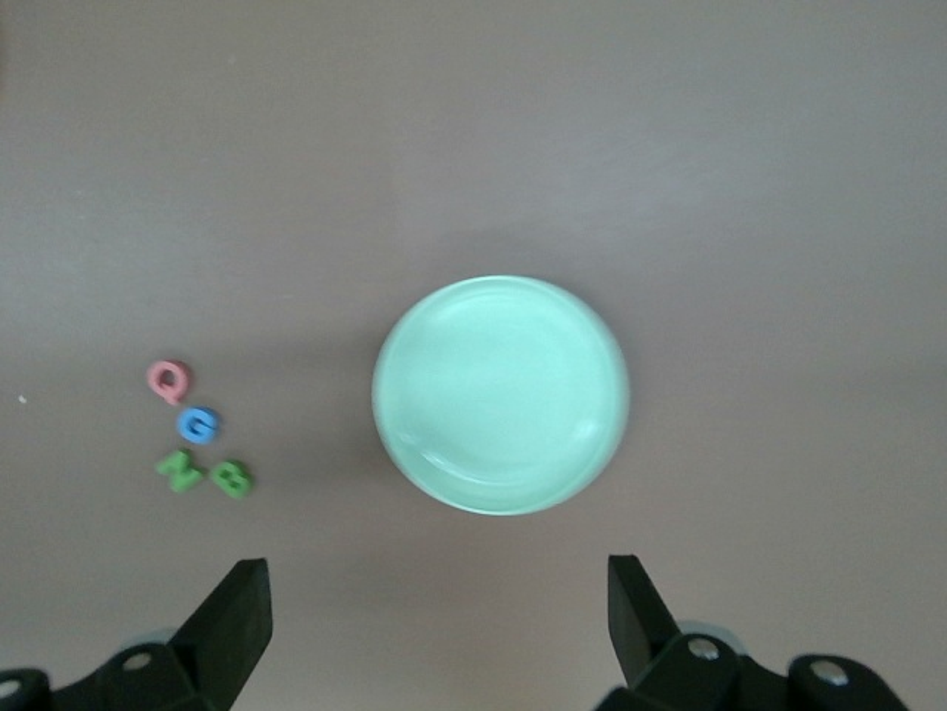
In the gripper's forward direction, the gap from the tips to the mint green plate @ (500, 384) measures 32cm.
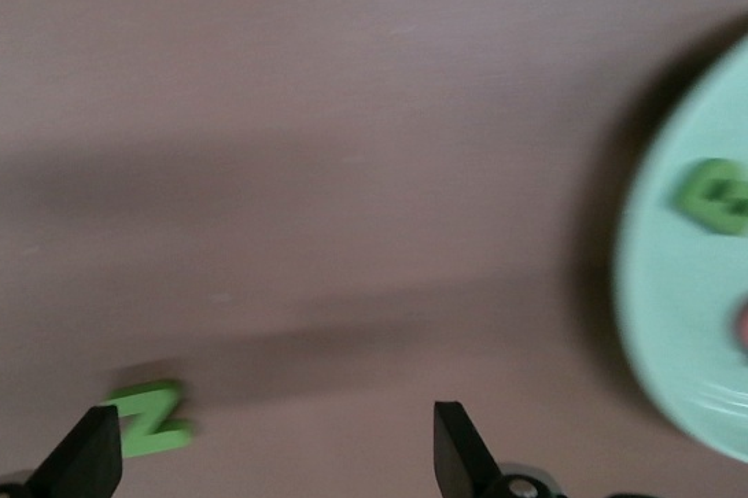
In the gripper's forward direction, the gap from the tips to the mint green plate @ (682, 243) measures 6cm.
